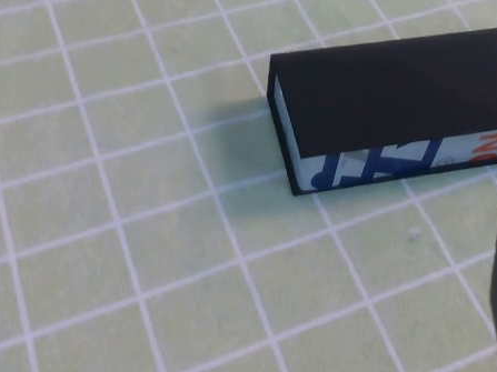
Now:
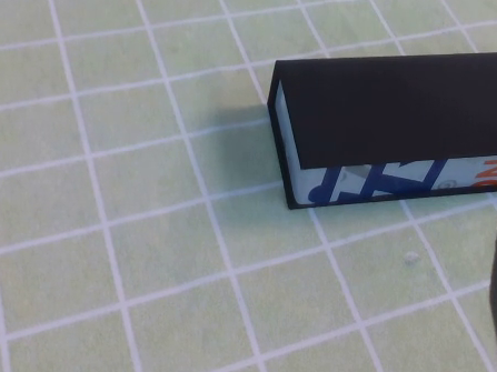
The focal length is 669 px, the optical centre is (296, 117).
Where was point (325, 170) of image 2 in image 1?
[324, 157]
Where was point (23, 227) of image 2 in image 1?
[41, 231]
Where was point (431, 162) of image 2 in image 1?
[428, 142]
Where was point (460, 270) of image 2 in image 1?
[462, 242]
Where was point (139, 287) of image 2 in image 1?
[154, 280]
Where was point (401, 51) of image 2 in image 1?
[395, 34]
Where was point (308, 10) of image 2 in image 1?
[301, 0]
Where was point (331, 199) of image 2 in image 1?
[334, 183]
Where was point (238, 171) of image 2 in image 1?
[242, 163]
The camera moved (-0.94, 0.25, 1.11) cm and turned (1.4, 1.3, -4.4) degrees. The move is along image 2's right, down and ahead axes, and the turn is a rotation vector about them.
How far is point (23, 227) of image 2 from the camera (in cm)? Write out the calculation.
Match in image 1: (41, 231)
Lens distortion: small
Without the rotation = (41, 231) rotated by (-1.4, -1.3, 4.4) degrees = (14, 228)
Parallax in x = 14 − 23 = -9 px, too small to triangulate
Estimated depth ≈ 30.8 cm
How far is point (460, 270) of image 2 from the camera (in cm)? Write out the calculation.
Match in image 1: (462, 242)
Lens distortion: small
Without the rotation = (462, 242) rotated by (-1.4, -1.3, 4.4) degrees = (436, 270)
Parallax in x = 436 − 460 = -24 px
Pixels from centre = 436 − 296 = 140 px
Depth = (focal length × move right − pixels from centre × move ahead) ÷ parallax = (669 × (-0.94) − 140 × 1.11) ÷ (-24) = (-628.86 − 155.4) ÷ (-24) = -784.26 ÷ (-24) = 32.7 cm
